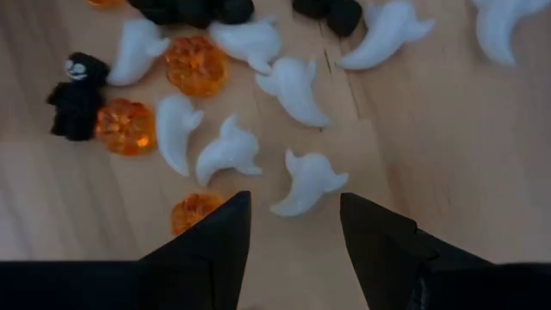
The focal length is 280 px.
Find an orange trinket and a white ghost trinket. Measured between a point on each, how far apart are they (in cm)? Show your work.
Orange trinket: pixel (192, 210), depth ≈ 11.7 cm
White ghost trinket: pixel (316, 181), depth ≈ 11.6 cm
Gap across the image ≈ 5.3 cm
Depth gap = 11.7 - 11.6 = 0.1 cm
Distance = sqrt(gap across the image^2 + depth gap^2) = sqrt(5.3^2 + 0.1^2) = 5.3 cm
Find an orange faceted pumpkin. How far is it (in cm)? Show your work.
Pixel: (195, 60)
Edge pixels: (196, 36), (196, 96)
Apparent span = 96 - 36 = 60 px
True span ≈ 2.3 cm
Depth = focal length * true span / apparent span = 280 * 2.3 / 60 = 10.7 cm
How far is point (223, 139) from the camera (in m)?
0.111
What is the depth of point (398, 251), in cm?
6.9
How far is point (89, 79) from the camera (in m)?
0.111
